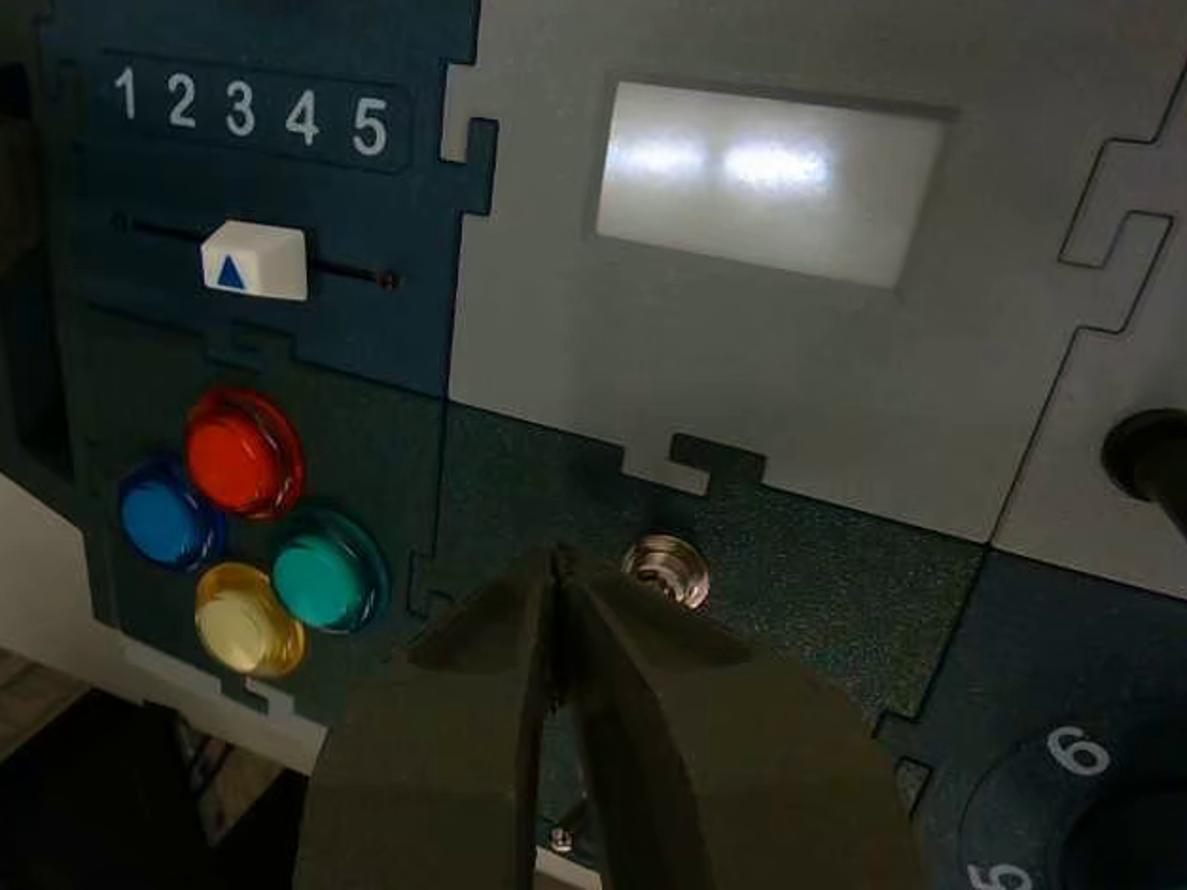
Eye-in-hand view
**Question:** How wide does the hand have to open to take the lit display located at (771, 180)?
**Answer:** Roughly 2.5cm

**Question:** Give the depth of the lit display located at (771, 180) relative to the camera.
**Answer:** Roughly 12.9cm

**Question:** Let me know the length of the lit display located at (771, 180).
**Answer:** Roughly 5.1cm

